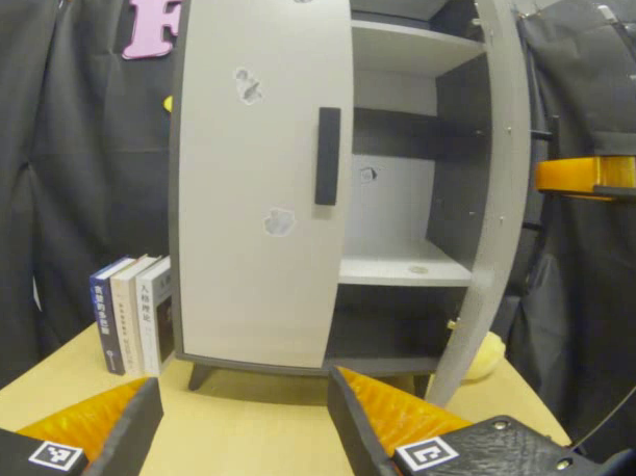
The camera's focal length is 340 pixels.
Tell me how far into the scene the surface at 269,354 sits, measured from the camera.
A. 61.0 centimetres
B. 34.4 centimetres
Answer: A
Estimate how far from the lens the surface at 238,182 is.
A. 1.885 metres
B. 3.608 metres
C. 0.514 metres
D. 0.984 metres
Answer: C
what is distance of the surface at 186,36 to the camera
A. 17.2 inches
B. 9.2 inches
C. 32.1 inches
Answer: A
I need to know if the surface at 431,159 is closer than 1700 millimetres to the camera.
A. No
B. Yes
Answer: B
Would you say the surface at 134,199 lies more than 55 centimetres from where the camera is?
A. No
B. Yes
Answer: B
